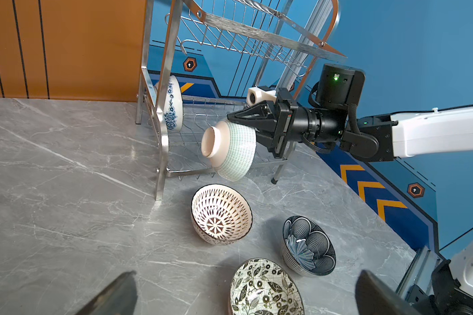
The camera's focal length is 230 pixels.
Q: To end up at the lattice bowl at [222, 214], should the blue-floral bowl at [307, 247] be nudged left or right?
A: left
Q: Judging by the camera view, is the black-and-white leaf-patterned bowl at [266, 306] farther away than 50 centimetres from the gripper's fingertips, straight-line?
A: no
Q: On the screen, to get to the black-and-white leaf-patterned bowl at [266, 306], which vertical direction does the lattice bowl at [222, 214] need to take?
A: down
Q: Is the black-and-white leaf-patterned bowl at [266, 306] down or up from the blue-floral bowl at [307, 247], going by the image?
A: down
